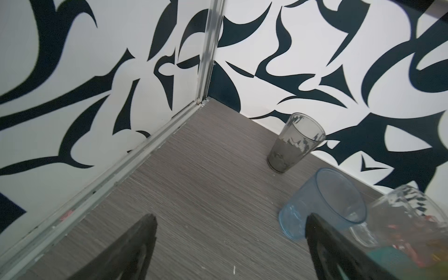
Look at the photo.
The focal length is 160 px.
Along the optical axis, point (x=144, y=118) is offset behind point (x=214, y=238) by 4.3 inches.
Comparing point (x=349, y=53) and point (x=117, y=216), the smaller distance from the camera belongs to point (x=117, y=216).
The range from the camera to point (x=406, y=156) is 17.7 inches.
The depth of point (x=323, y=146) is 20.9 inches.
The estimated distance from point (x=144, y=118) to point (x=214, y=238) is 11.7 inches.
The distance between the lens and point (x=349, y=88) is 16.6 inches.
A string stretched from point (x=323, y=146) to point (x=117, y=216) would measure 22.7 inches.
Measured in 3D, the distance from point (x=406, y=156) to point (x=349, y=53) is 13.1 inches.
